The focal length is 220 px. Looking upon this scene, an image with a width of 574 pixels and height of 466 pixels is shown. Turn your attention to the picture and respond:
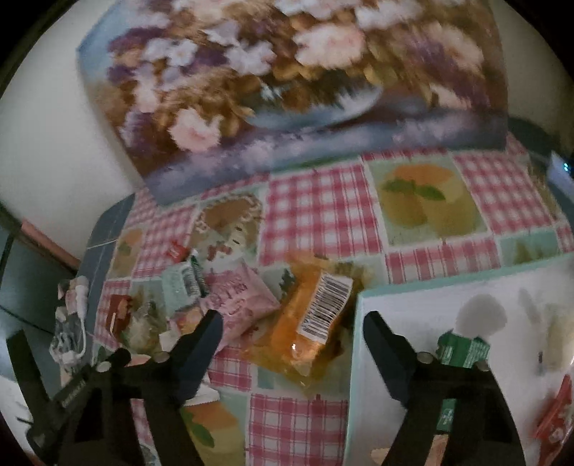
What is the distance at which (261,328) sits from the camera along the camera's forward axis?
0.631ft

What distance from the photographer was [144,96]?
20.1 cm

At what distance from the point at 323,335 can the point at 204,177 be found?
0.927 feet

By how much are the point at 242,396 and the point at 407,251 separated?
0.200 m

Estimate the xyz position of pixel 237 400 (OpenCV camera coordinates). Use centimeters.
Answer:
(-4.9, 13.7, 16.7)

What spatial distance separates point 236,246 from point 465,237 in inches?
9.59

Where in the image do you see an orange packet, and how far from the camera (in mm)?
(312, 322), 140 mm

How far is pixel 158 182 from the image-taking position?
0.318 metres

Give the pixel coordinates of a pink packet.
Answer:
(240,297)

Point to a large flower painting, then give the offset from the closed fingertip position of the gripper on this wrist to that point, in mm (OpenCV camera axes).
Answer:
[287,72], offset (-5, -235, 54)

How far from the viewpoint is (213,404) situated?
17.0 centimetres

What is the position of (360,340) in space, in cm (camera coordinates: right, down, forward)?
(5.0, 6.3, 14.4)

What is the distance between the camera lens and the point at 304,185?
0.255 meters

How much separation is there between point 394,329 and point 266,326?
0.111m

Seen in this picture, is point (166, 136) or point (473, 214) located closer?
point (473, 214)

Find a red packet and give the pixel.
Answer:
(555, 419)

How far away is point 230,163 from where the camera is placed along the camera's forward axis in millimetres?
284

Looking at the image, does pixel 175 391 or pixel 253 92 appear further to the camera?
pixel 253 92

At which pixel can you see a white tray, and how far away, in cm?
(394, 297), 15.4 cm

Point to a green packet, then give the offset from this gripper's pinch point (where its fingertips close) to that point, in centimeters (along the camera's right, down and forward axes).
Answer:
(462,351), offset (11.6, 3.1, -2.5)

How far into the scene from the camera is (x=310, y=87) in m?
0.194

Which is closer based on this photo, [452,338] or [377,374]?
[452,338]

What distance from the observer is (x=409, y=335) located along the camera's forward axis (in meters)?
0.145
